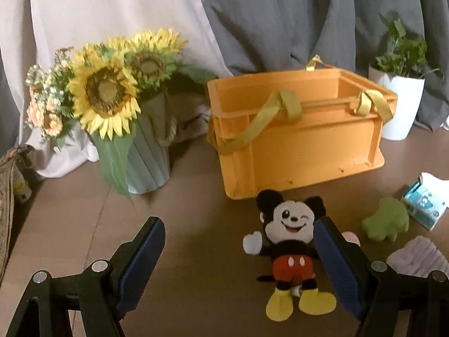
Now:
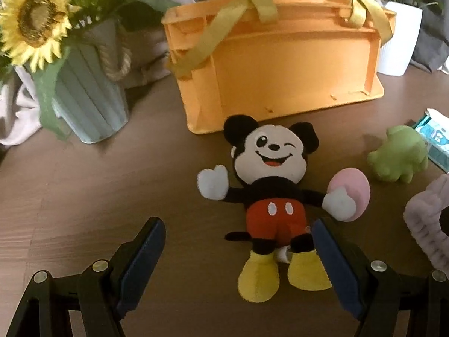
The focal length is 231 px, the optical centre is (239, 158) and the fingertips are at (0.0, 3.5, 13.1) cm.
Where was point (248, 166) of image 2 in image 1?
[275, 231]
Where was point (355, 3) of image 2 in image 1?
[363, 97]
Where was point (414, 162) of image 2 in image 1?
[397, 226]
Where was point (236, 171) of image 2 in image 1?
[266, 234]
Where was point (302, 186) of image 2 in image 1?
[311, 245]
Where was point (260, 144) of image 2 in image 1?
[284, 216]
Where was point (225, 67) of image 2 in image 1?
[259, 149]
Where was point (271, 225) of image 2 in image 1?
[289, 272]
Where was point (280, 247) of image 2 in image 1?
[295, 286]
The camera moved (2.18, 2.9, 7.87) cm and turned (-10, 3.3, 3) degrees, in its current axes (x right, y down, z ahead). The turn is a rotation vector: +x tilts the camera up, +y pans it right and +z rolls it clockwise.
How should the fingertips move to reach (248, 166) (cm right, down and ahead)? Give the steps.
Match in image 1: (275, 231)
Lens distortion: too large to triangulate
Estimated depth ≈ 17.9 cm
Right of the camera = (x − centre x) × depth / focal length = (248 − 239) × 17.9 / 231 = 0.7 cm
Down from the camera = (y − centre y) × depth / focal length = (166 − 158) × 17.9 / 231 = 0.6 cm
From the fingertips = (right, down, depth) − fingertips = (0.7, 0.6, 17.9) − (0.0, 3.5, 13.1) = (0.7, -2.9, 4.8) cm
Would the fingertips close on that exact spot? no
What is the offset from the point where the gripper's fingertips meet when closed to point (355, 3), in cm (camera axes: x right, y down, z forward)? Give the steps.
Match in image 1: (363, 97)
Lens distortion: too large to triangulate
Estimated depth ≈ 18.7 cm
Right of the camera ≈ 12.7 cm
Down from the camera ≈ -16.8 cm
From the fingertips = (right, down, depth) − fingertips = (12.7, -16.8, 18.7) − (0.0, 3.5, 13.1) = (12.7, -20.3, 5.6) cm
Would the fingertips close on that exact spot? no
